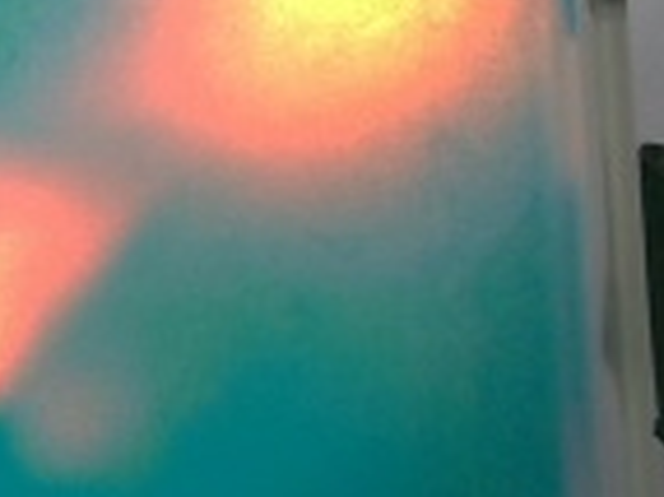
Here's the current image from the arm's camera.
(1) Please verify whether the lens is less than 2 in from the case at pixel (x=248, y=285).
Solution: nope
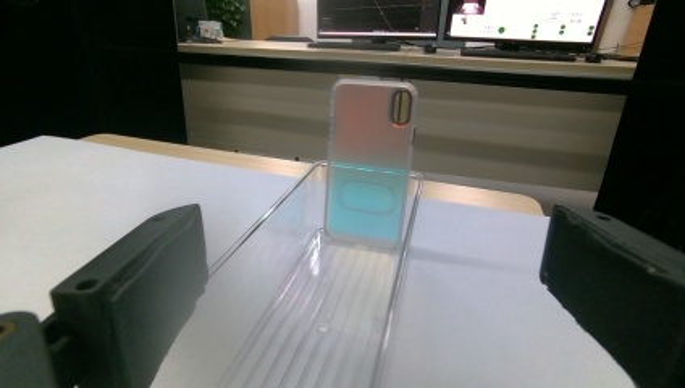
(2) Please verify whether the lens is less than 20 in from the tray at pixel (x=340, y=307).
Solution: yep
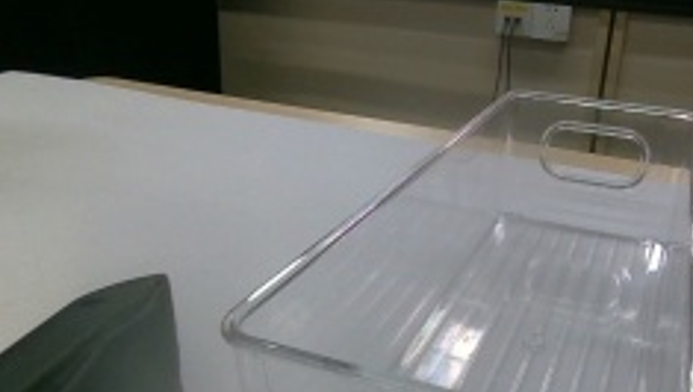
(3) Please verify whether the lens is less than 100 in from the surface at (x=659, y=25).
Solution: yep
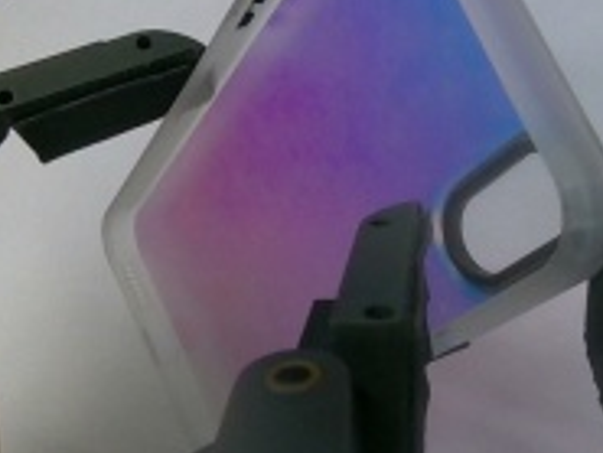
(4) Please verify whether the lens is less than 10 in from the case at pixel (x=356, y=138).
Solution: yep
